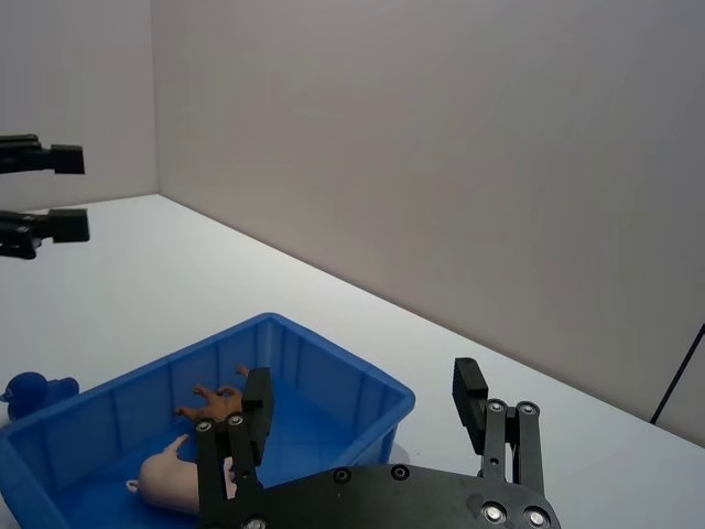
What's the spatial distance between the pink doll @ (165, 482) and the box @ (321, 369)?
=> The distance is about 6.1 in.
Out of the pink doll @ (165, 482) and the box @ (321, 369), which one is the farther away?
=> That's the box.
What depth would a depth sensor at the camera report for the spot at pixel (592, 270)?
=> I'd estimate 18.5 in.
is the duck @ (28, 391) nearer to camera compared to the spot at pixel (164, 300)
Return a boolean.
=> true
please estimate depth for the brown doll @ (214, 400)
=> Somewhere near 14.9 in.
